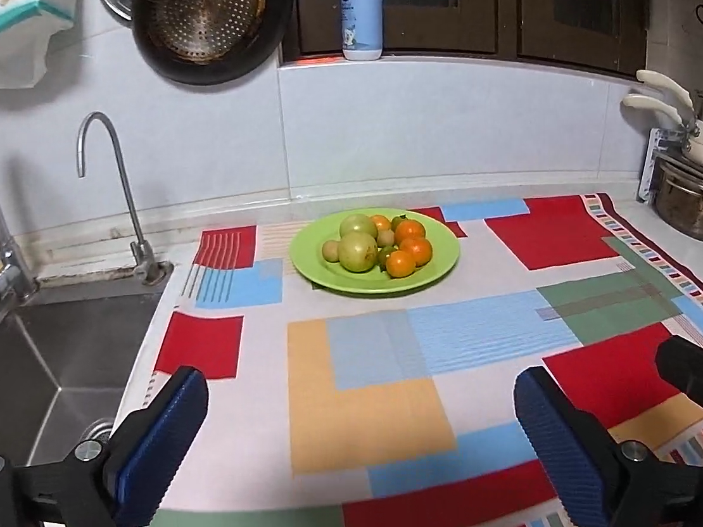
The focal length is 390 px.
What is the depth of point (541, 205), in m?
0.623
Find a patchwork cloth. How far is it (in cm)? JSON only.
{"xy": [360, 486], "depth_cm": 24.6}
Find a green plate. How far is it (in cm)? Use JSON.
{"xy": [307, 257], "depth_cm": 49.6}
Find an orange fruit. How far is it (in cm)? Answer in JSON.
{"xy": [398, 263], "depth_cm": 44.8}
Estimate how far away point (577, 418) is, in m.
0.080
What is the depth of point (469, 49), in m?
0.578
